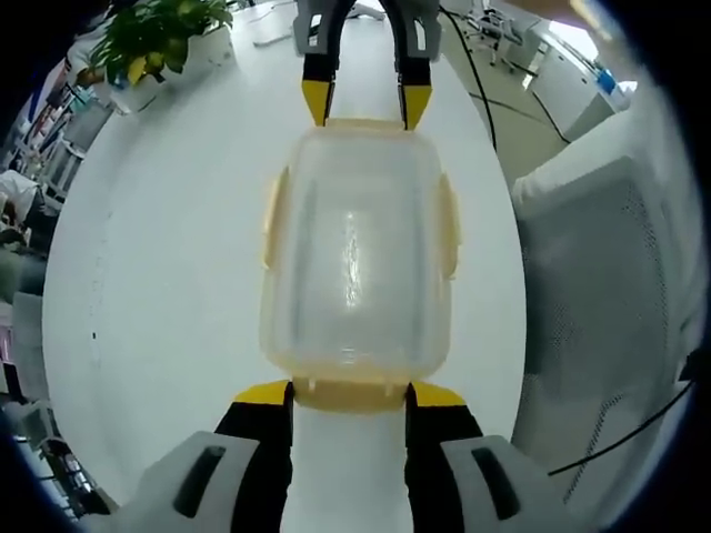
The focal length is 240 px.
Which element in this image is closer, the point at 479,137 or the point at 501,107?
the point at 479,137

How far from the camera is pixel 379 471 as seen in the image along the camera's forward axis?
161mm

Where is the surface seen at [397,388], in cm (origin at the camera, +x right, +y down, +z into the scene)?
(2.3, 5.7, 10.7)

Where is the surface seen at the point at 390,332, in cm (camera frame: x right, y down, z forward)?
(3.1, 4.7, 18.8)

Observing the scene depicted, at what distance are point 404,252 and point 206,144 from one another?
0.306m

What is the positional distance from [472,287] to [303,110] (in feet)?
0.959

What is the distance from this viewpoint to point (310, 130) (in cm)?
24.0

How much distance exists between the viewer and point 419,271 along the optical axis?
199 mm

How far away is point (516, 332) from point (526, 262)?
8.7cm

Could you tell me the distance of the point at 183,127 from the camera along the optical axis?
0.266 m

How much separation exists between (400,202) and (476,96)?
1.912 metres

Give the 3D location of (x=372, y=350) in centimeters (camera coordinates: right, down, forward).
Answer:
(1.7, 6.1, 18.4)

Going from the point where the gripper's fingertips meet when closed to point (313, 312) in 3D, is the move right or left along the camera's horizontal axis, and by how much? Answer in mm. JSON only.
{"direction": "left", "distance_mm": 29}

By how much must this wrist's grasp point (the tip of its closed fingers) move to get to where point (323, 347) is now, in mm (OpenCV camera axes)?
(-21, 8, 60)

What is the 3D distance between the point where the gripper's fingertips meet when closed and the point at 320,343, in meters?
0.066

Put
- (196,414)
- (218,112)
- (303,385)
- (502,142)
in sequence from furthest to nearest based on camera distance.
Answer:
1. (502,142)
2. (218,112)
3. (196,414)
4. (303,385)

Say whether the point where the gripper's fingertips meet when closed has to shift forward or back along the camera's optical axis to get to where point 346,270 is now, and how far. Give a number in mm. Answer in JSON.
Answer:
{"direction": "forward", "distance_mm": 75}

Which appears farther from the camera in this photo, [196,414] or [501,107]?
[501,107]

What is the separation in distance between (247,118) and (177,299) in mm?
257

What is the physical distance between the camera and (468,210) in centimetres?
21.2

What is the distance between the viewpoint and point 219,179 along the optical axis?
0.758 ft

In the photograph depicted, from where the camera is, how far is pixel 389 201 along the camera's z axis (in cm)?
21.5

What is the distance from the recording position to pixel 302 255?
0.672 feet

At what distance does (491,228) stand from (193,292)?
31.3 centimetres

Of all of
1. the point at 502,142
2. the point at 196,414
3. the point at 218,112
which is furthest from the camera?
the point at 502,142

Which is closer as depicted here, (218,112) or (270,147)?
(270,147)

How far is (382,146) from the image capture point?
231 mm
